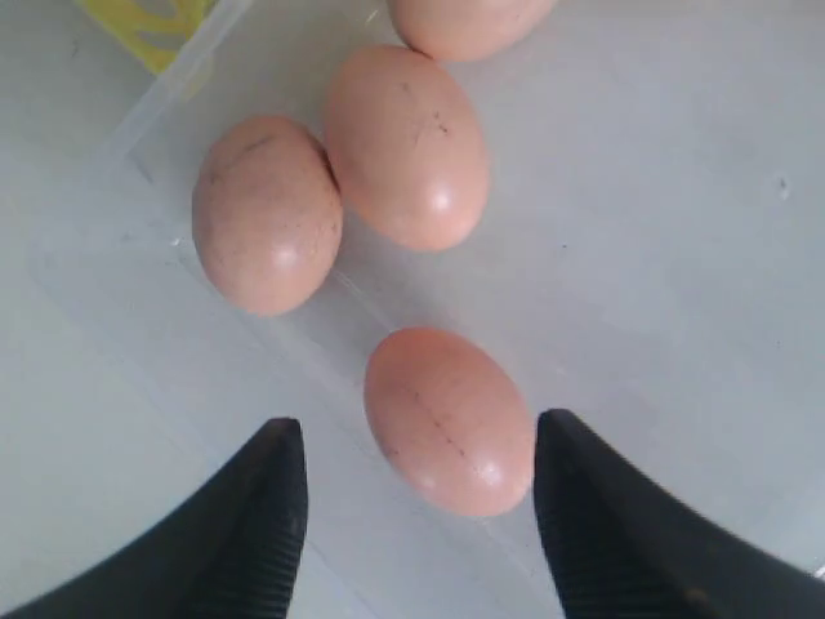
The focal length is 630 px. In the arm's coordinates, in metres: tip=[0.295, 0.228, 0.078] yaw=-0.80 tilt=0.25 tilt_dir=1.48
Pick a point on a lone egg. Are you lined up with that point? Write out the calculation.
Lone egg: pixel (449, 419)
Going straight down, the gripper lands at: (444, 379)
Error right in the image ≈ 0.002 m
Error up in the image ≈ -0.009 m
Image right, in the arm's axes = (cos(yaw), sin(yaw)) = (cos(-0.80), sin(-0.80)) = (0.697, -0.717)
Image up, in the arm's axes = (-sin(yaw), cos(yaw)) = (0.717, 0.697)
Move = error right × image right + error up × image up = 0.002 × (0.697, -0.717) + (-0.009) × (0.717, 0.697) = (-0.005, -0.008) m
Goal = tip + move = (0.295, 0.228) + (-0.005, -0.008) = (0.290, 0.220) m
Distance to move = √((-0.005)² + (-0.008)²) = 0.009 m
Lined up (within 0.02 m)? 0.009 < 0.02, so yes
